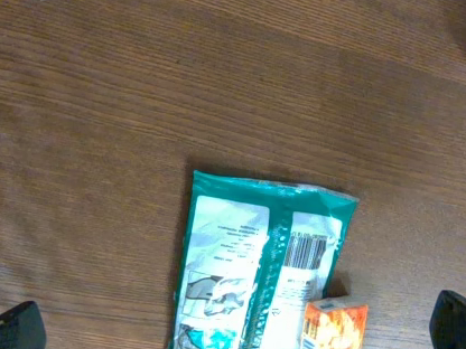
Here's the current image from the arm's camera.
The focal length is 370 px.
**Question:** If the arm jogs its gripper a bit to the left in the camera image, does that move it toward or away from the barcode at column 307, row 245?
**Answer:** away from

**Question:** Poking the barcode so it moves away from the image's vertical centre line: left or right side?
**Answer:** left

